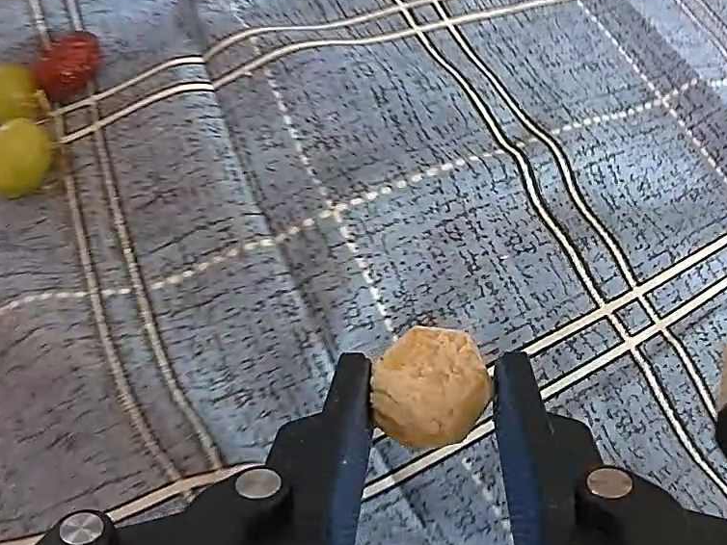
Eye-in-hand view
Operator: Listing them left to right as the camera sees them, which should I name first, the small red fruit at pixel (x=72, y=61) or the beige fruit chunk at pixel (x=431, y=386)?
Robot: the small red fruit
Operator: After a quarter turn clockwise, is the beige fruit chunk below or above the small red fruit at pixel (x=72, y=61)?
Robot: below
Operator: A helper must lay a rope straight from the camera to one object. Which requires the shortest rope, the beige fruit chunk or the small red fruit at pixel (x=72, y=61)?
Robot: the beige fruit chunk
